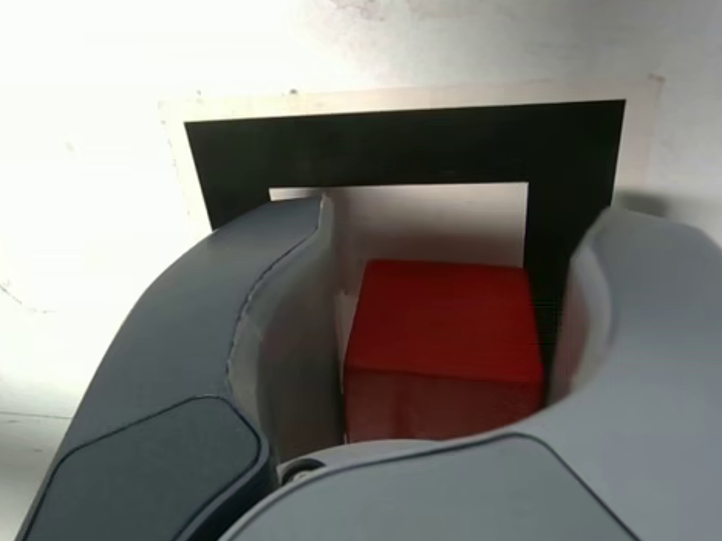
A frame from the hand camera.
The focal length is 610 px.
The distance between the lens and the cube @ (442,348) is 128mm.
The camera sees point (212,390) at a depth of 77mm.
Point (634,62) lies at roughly 120mm from the camera.
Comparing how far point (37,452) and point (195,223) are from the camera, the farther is point (37,452).
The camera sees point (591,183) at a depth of 136mm.
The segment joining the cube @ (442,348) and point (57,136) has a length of 109mm.
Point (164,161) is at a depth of 148mm.
